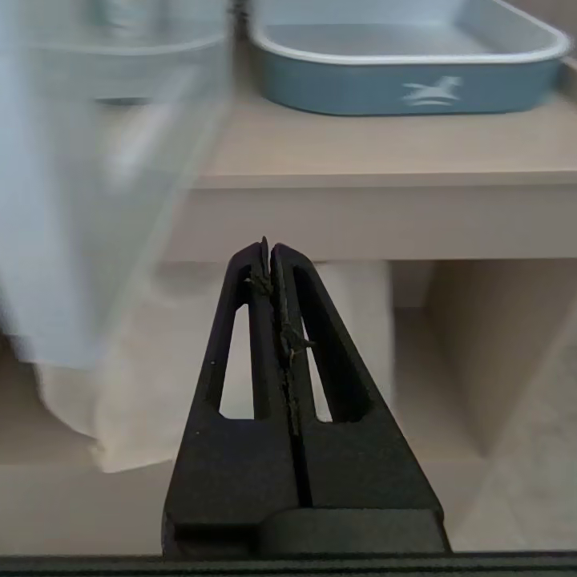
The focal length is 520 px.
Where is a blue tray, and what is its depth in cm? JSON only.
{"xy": [408, 76], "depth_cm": 52.0}
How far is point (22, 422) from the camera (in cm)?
83.2
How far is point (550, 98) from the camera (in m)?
0.577
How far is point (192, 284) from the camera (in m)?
0.679
